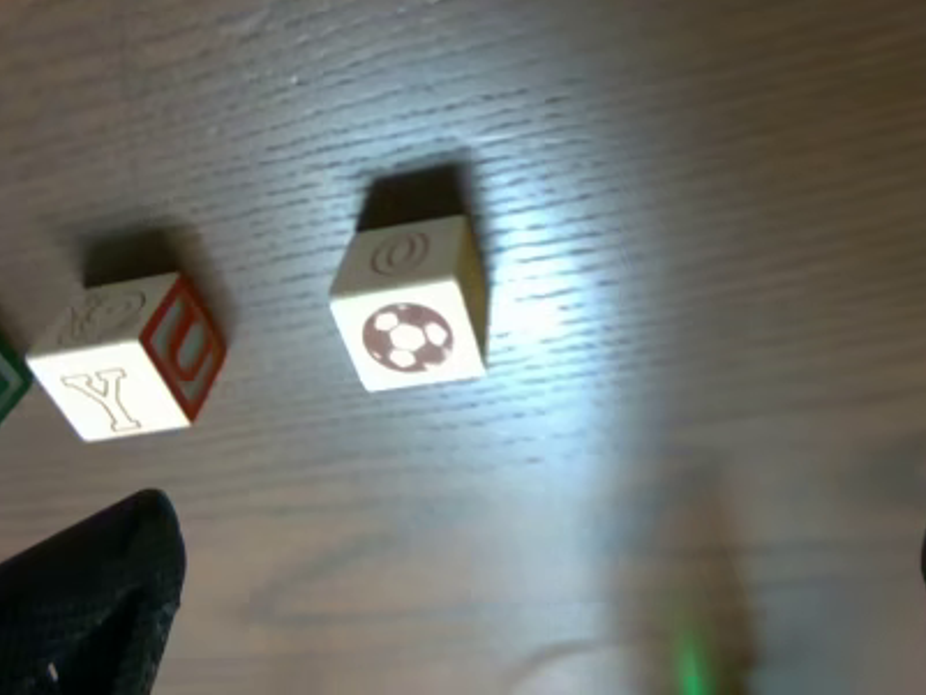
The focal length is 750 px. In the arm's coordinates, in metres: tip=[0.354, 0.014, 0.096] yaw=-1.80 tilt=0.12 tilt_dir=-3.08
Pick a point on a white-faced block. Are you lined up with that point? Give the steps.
White-faced block: at (409, 294)
Spot straight below the gripper: (526, 193)
Gap right in the picture ≈ -0.026 m
Gap up in the picture ≈ -0.010 m
Picture right, in the arm's axes = (cos(yaw), sin(yaw)) = (cos(-1.80), sin(-1.80)) = (-0.227, -0.974)
Picture up, in the arm's axes = (-sin(yaw), cos(yaw)) = (0.974, -0.227)
Move = gap right × picture right + gap up × picture up = -0.026 × (-0.227, -0.974) + (-0.010) × (0.974, -0.227) = (-0.004, 0.028) m
New position = tip + move = (0.354, 0.014) + (-0.004, 0.028) = (0.350, 0.042) m
Distance to move = √((-0.004)² + 0.028²) = 0.028 m
Lined up (within 0.02 m)? 0.028 ≥ 0.02, so no
